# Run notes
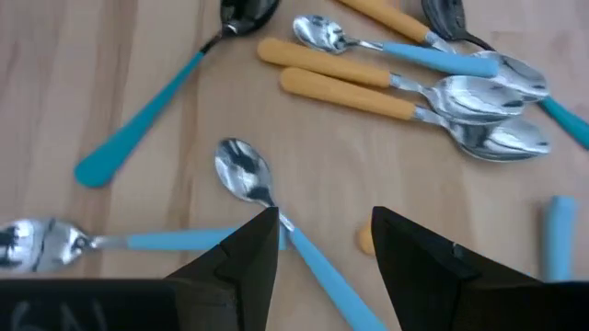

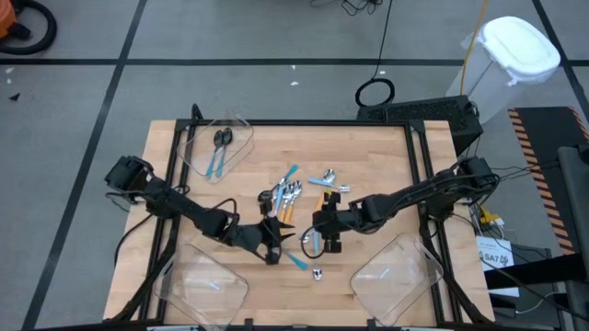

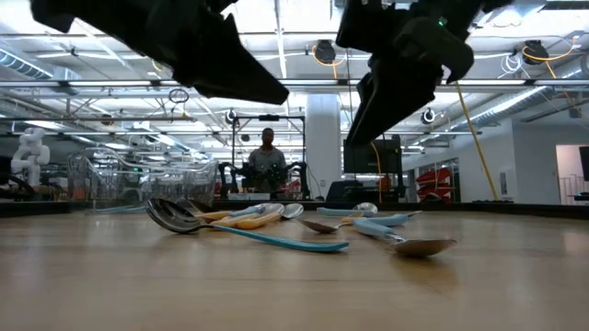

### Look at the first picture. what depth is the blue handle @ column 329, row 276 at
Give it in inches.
approx. 6.8 in

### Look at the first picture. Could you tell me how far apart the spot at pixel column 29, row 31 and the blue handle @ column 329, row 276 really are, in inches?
approx. 10.0 in

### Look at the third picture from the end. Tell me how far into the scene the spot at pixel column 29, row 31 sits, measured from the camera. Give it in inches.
approx. 7.8 in

